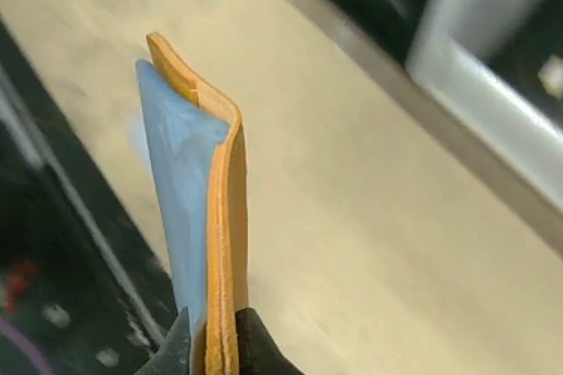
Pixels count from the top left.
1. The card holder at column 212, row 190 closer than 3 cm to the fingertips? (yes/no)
no
